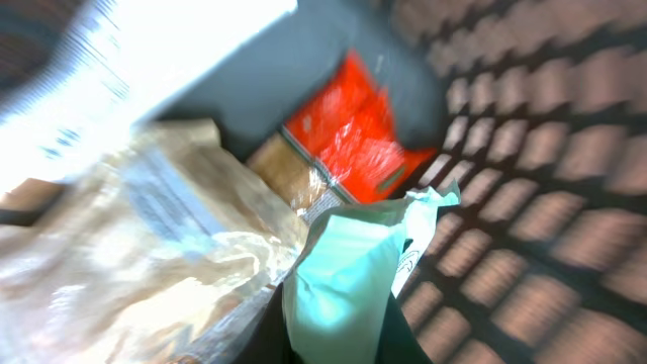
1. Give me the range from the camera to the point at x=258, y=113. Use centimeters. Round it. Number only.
23
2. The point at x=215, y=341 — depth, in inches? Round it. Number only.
9
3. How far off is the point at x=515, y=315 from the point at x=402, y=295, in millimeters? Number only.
66
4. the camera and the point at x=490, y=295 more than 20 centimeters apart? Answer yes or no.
No.
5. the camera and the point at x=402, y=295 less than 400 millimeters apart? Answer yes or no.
Yes.
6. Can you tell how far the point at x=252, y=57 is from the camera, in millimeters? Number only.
226
